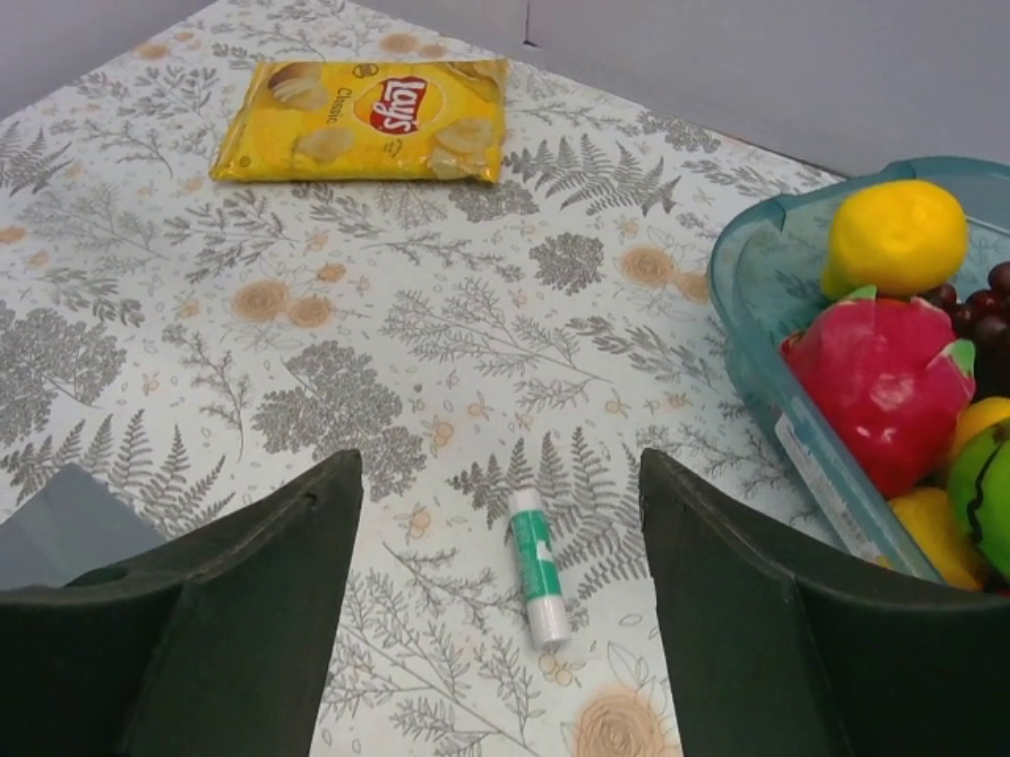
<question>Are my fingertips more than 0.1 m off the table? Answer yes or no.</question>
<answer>yes</answer>
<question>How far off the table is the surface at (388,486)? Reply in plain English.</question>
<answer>Its height is 0.000 m.</answer>
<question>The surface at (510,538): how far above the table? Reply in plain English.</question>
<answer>It's 0.000 m up.</answer>
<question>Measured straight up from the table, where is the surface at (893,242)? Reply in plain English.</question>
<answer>It's 0.088 m up.</answer>
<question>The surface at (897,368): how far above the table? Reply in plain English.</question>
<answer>Its height is 0.089 m.</answer>
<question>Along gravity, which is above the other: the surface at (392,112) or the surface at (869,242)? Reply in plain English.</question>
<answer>The surface at (869,242) is higher.</answer>
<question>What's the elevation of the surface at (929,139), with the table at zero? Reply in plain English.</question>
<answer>Its height is 0.037 m.</answer>
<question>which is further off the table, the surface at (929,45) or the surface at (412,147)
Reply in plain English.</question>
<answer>It's the surface at (929,45).</answer>
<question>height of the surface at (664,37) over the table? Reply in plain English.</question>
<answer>It's 0.052 m up.</answer>
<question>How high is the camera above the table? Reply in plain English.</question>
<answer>It's 0.346 m up.</answer>
